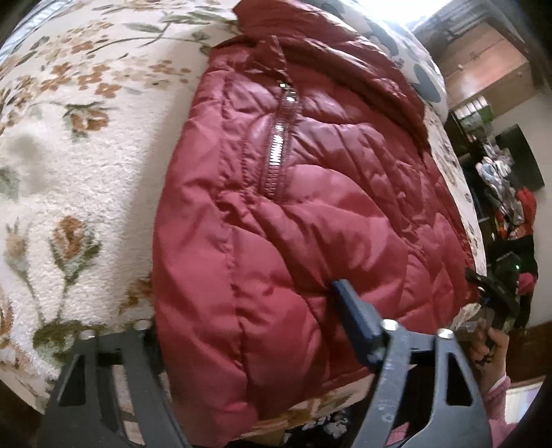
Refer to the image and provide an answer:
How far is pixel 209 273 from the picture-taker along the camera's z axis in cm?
8.1

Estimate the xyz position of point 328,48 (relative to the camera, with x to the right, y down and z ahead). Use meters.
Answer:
(0.081, -0.231, 0.195)

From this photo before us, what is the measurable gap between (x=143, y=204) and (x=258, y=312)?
0.098m

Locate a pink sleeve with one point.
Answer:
(496, 403)

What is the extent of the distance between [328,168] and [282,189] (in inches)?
2.33

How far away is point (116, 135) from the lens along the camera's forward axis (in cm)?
12.5

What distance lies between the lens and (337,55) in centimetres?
19.8

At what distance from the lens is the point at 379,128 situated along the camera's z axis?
0.240 metres

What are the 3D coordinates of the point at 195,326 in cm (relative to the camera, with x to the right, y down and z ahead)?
(-2.6, 3.8, 7.0)

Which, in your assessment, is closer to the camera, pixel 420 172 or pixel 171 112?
pixel 171 112

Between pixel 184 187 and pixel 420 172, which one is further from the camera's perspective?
pixel 420 172

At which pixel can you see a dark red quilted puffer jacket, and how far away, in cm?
(310,207), 12.1 cm

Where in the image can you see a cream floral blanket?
(86,155)

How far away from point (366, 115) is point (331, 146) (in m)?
0.125

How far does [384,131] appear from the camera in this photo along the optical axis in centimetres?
24.6

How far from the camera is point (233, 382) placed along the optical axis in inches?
2.64

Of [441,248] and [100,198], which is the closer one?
[100,198]

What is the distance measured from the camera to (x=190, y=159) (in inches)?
3.81

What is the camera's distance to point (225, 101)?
0.429 ft

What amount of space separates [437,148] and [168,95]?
2.669ft
